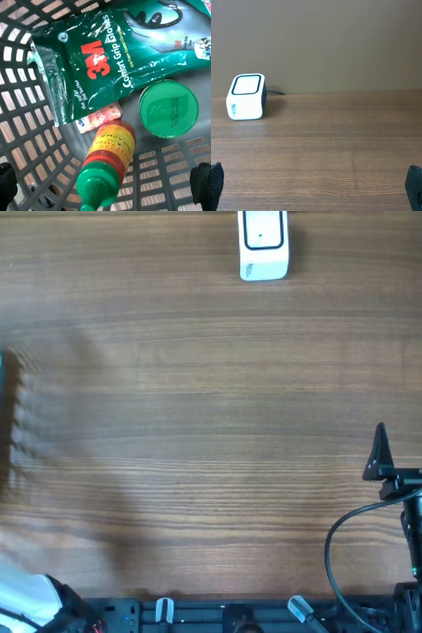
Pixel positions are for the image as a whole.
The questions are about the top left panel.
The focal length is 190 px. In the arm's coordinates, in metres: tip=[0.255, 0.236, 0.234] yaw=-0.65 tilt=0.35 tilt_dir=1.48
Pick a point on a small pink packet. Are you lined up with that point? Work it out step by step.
Small pink packet: at (97, 119)
Going straight down, the gripper lands at: (131, 105)
Offset right in the picture: about -0.050 m
Offset up in the picture: about -0.020 m
Picture right, in the arm's axes = (cos(yaw), sin(yaw)) = (cos(-0.65), sin(-0.65)) = (0.796, -0.605)
Picture up, in the arm's axes = (-sin(yaw), cos(yaw)) = (0.605, 0.796)
Move = offset right * picture right + offset up * picture up = -0.050 * (0.796, -0.605) + (-0.020) * (0.605, 0.796) = (-0.052, 0.014) m
New position = tip + move = (0.255, 0.236) + (-0.052, 0.014) = (0.203, 0.250) m
Distance to move = sqrt((-0.052)^2 + 0.014^2) = 0.054 m
Lined up (within 0.02 m)? 0.054 >= 0.02, so no
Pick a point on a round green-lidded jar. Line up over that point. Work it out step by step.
Round green-lidded jar: at (168, 109)
Going straight down, the gripper lands at: (131, 105)
Offset right in the picture: about 0.046 m
Offset up in the picture: about 0.010 m (measured in the arm's xy plane; from this camera angle, the point appears below the landing spot)
Picture right, in the arm's axes = (cos(yaw), sin(yaw)) = (cos(-0.65), sin(-0.65)) = (0.796, -0.605)
Picture up, in the arm's axes = (-sin(yaw), cos(yaw)) = (0.605, 0.796)
Move = offset right * picture right + offset up * picture up = 0.046 * (0.796, -0.605) + 0.010 * (0.605, 0.796) = (0.043, -0.020) m
New position = tip + move = (0.255, 0.236) + (0.043, -0.020) = (0.298, 0.216) m
Distance to move = sqrt(0.043^2 + (-0.020)^2) = 0.047 m
Lined up before the move (within 0.02 m)? 0.047 >= 0.02, so no
